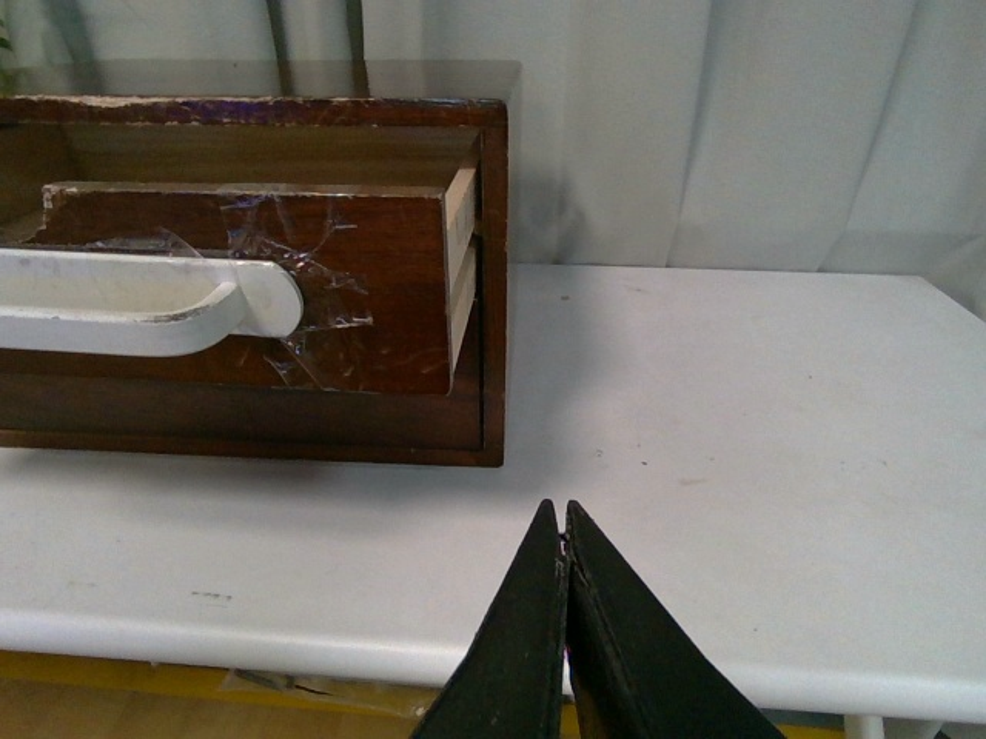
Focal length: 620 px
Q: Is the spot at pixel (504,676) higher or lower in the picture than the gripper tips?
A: lower
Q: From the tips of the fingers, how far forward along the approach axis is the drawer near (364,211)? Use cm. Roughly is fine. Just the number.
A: 12
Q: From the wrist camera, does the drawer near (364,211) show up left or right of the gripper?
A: left
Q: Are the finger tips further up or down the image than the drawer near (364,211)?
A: down
